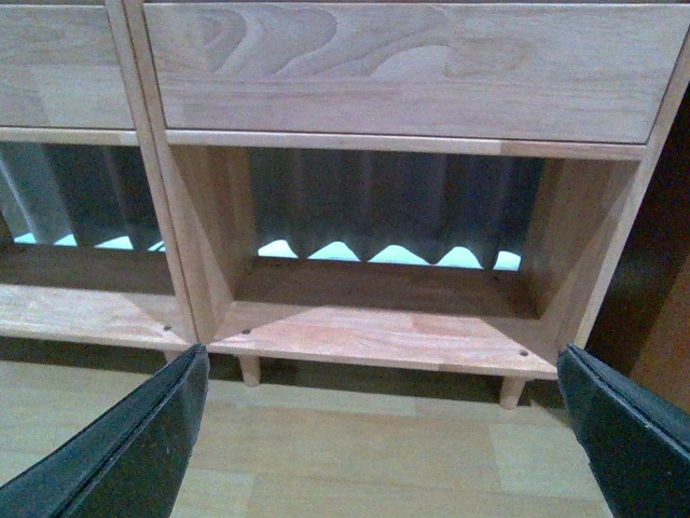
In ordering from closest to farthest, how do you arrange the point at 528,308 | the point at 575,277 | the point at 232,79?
the point at 232,79, the point at 575,277, the point at 528,308

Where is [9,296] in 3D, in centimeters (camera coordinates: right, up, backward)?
(-63.9, -6.1, -80.8)

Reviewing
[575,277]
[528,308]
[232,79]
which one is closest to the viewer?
[232,79]

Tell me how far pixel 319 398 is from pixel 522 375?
1.143 feet

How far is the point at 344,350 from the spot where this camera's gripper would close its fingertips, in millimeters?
614

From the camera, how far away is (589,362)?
89 mm

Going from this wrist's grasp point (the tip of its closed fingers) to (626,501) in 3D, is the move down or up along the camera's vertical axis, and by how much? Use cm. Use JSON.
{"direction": "down", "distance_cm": 2.2}

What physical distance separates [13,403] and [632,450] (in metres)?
0.968

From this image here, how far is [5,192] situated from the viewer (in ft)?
2.957

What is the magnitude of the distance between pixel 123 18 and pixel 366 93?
0.258m

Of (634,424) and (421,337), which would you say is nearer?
(634,424)

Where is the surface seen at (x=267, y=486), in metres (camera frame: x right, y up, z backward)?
(-0.116, -0.335, -0.642)

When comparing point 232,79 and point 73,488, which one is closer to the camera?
point 73,488

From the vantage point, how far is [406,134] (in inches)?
18.67

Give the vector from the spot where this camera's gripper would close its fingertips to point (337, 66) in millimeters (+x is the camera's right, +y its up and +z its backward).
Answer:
(-15, 228, -344)

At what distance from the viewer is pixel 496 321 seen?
752mm

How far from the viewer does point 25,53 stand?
47.4 centimetres

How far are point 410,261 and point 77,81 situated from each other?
0.638 meters

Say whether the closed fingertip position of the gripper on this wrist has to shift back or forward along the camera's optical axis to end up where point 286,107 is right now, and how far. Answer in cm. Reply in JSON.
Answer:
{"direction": "forward", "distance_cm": 37.2}

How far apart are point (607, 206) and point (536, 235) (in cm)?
24.4

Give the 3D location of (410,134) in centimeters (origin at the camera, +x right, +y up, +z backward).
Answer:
(7.2, 14.3, -47.4)

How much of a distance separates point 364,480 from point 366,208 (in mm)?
486

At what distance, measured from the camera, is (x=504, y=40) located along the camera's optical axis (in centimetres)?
41.9

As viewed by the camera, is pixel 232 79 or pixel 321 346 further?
pixel 321 346

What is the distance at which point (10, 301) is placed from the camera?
0.796 meters

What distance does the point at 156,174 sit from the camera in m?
0.531

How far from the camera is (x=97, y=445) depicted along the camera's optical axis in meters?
0.068
